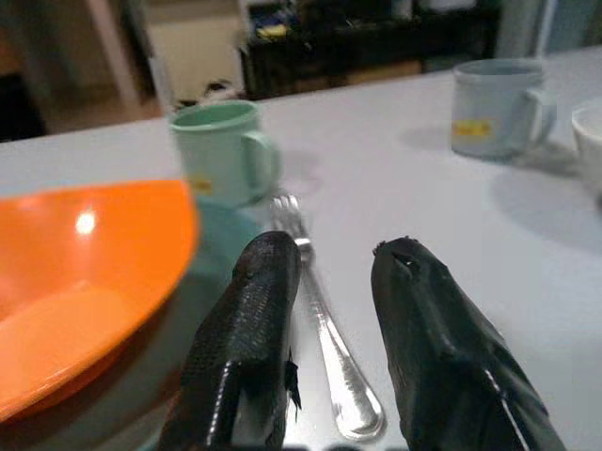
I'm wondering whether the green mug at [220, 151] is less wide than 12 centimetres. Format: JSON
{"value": true}
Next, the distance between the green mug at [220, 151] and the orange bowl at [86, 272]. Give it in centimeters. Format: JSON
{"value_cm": 13.7}
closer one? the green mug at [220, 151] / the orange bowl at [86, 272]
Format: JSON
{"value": "orange bowl"}
